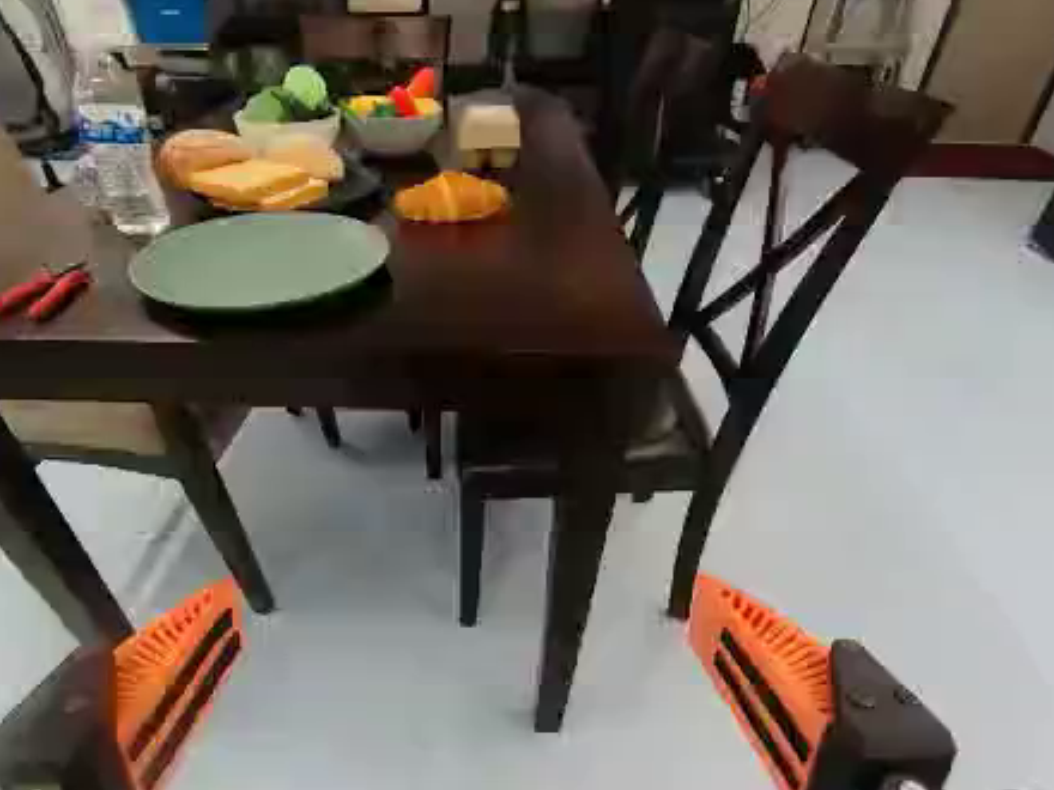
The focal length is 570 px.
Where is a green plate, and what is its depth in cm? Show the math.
Position in the image: (259, 262)
Opposite edges: (132, 262), (384, 262)
Size in the image = 384 - 132 = 252 px
Actual size ≈ 23.8 cm
Distance = focal length · actual size / size in the image = 570 · 23.8 / 252 = 53.8 cm
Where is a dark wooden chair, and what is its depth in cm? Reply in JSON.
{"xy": [770, 262], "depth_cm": 80.1}
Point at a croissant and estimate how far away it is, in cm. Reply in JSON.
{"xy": [451, 197], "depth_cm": 67.2}
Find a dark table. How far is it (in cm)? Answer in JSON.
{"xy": [489, 321], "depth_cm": 49.6}
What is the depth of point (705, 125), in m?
3.132
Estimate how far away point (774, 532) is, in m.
1.214
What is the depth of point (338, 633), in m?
1.041
